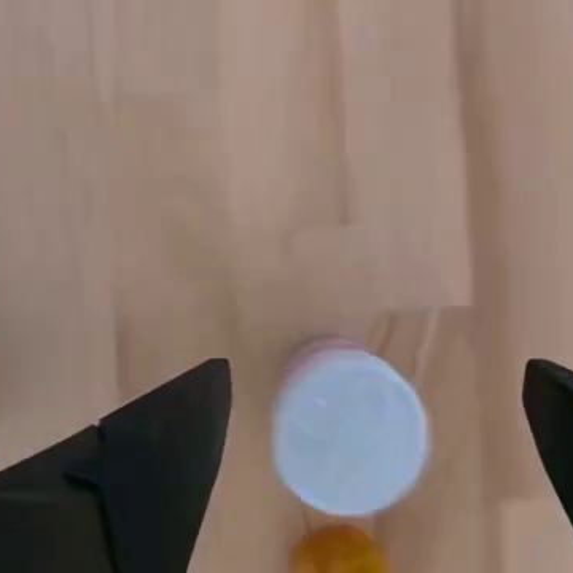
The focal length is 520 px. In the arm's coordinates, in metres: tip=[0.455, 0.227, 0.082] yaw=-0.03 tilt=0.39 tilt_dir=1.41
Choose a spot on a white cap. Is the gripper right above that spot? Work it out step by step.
White cap: at (350, 428)
Spot straight below the gripper: (377, 368)
Gap right in the image ≈ -0.007 m
Gap up in the image ≈ -0.014 m
Image right, in the arm's axes = (cos(yaw), sin(yaw)) = (cos(-0.03), sin(-0.03)) = (1.000, -0.030)
Image up, in the arm's axes = (-sin(yaw), cos(yaw)) = (0.030, 1.000)
Move = gap right × image right + gap up × image up = -0.007 × (1.000, -0.030) + (-0.014) × (0.030, 1.000) = (-0.007, -0.014) m
Target = tip + move = (0.455, 0.227) + (-0.007, -0.014) = (0.448, 0.213) m
Distance to move = √((-0.007)² + (-0.014)²) = 0.016 m
Lined up (within 0.02 m)? 0.016 < 0.02, so yes
